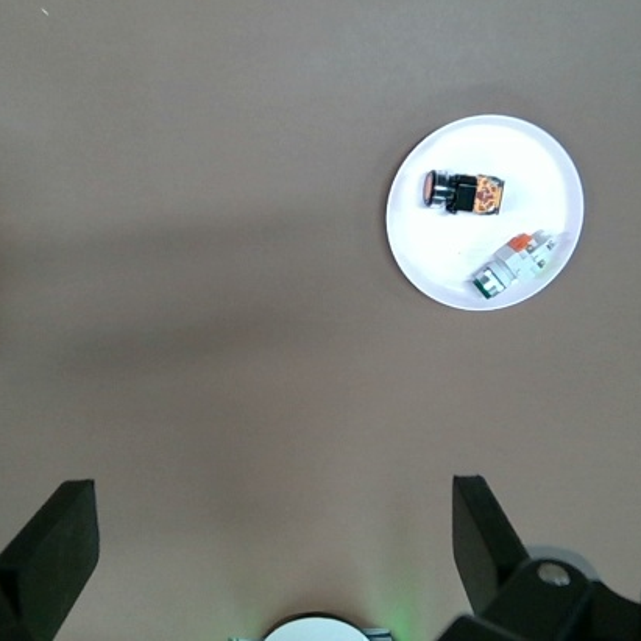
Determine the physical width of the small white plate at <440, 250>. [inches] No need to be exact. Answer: 7 inches
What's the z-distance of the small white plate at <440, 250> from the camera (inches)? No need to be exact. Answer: 23 inches
